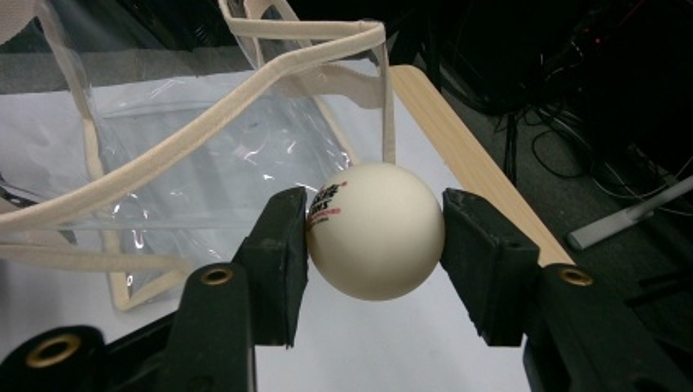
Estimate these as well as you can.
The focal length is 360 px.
From the lens, point [675, 173] is about 142.8 cm away.
In this image, the depth of point [69, 252] is roughly 16.5 cm.
Looking through the camera, point [82, 128] is about 34.1 cm away.
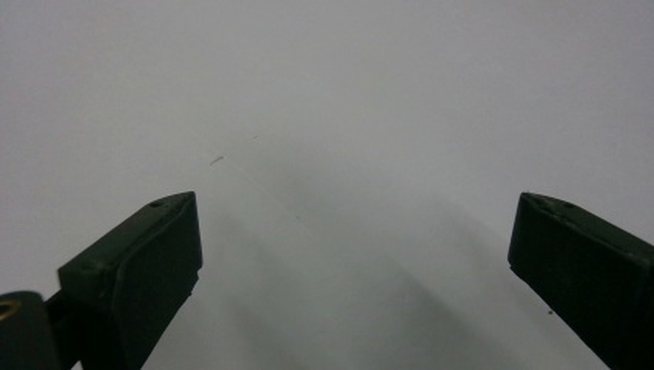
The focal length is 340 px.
From the lens, point [320, 76] is about 17.0 cm away.
In this image, the depth of point [321, 133] is roughly 15.1 cm.
Looking through the camera, point [316, 150] is about 14.6 cm away.
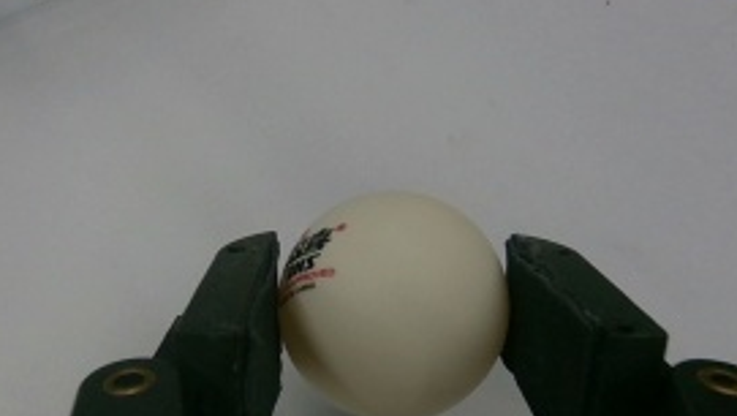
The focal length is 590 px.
From the lens, point [545, 216] is about 16.7 cm away.
In this image, the depth of point [711, 55] is roughly 21.1 cm.
Looking through the camera, point [82, 365] is about 12.9 cm away.
